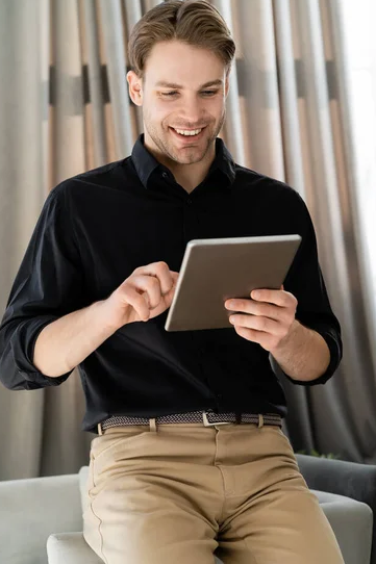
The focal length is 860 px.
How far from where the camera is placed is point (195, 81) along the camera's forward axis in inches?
63.7

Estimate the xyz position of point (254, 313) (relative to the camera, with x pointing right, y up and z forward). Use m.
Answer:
(0.10, -0.05, 1.34)

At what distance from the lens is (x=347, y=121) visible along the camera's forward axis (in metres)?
3.14

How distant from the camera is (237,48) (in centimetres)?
312

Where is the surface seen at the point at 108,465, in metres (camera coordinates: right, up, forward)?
(-0.13, -0.31, 1.48)

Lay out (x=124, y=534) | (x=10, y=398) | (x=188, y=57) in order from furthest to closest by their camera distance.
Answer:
1. (x=10, y=398)
2. (x=188, y=57)
3. (x=124, y=534)

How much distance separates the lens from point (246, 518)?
144 centimetres

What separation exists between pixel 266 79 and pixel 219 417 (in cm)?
185

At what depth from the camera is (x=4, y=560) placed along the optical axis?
2026mm

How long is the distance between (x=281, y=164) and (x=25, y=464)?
1358 millimetres

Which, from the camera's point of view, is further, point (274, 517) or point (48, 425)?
point (48, 425)

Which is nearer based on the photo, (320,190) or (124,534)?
(124,534)

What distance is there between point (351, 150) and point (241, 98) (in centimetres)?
44

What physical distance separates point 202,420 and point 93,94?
165 centimetres

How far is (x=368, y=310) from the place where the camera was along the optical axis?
310cm

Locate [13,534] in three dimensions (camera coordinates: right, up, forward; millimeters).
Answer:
(-414, -597, 2049)

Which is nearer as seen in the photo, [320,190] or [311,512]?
[311,512]

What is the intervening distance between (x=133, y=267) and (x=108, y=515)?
0.47 metres

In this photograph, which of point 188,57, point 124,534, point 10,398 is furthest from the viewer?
point 10,398

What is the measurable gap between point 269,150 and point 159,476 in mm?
1854

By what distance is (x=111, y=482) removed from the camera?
144 centimetres

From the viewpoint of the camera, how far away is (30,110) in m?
2.81

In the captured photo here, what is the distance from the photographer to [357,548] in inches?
73.8
